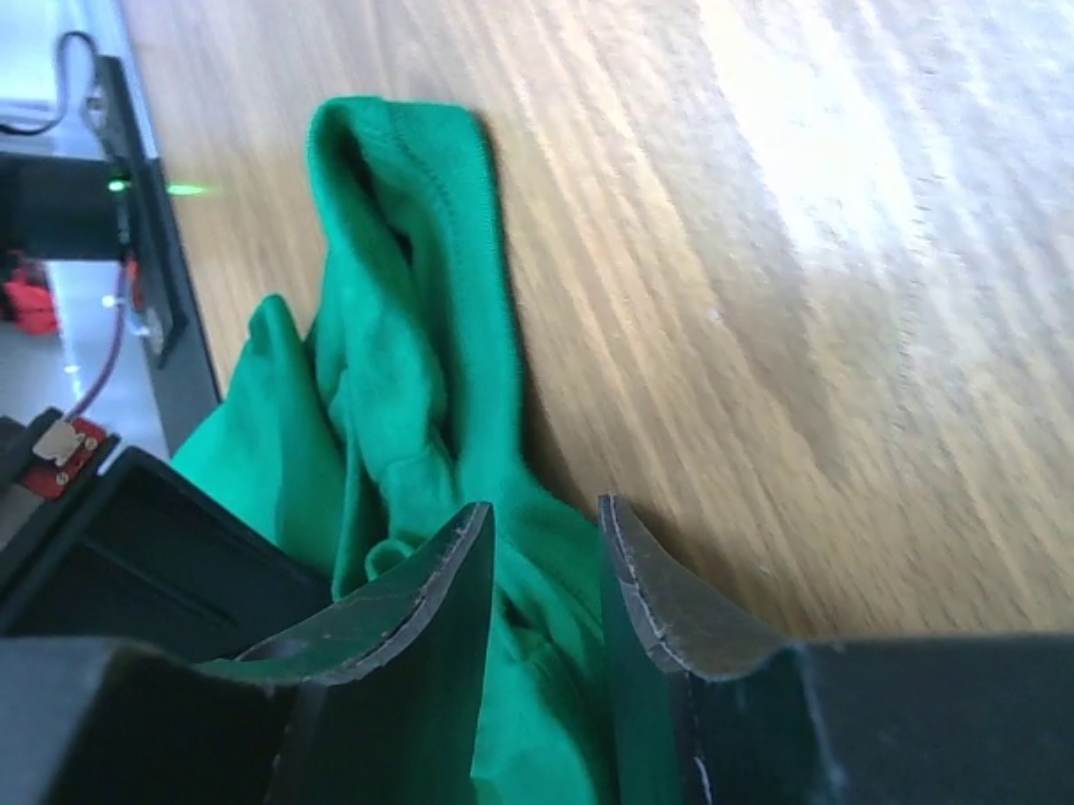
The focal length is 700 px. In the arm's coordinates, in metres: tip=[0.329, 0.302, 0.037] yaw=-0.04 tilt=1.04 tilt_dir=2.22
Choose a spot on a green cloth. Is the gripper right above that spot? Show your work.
Green cloth: at (351, 436)
Spot straight below the gripper: (556, 510)
Offset right in the picture ≈ -0.077 m
Offset up in the picture ≈ 0.008 m
Picture right, in the arm's axes = (cos(yaw), sin(yaw)) = (cos(-0.04), sin(-0.04)) = (0.999, -0.040)
Picture up, in the arm's axes = (-sin(yaw), cos(yaw)) = (0.040, 0.999)
Move = offset right × picture right + offset up × picture up = -0.077 × (0.999, -0.040) + 0.008 × (0.040, 0.999) = (-0.077, 0.011) m
New position = tip + move = (0.329, 0.302) + (-0.077, 0.011) = (0.252, 0.313) m
Length of the move = √((-0.077)² + 0.011²) = 0.078 m
Lined up (within 0.02 m)? 0.078 ≥ 0.02, so no
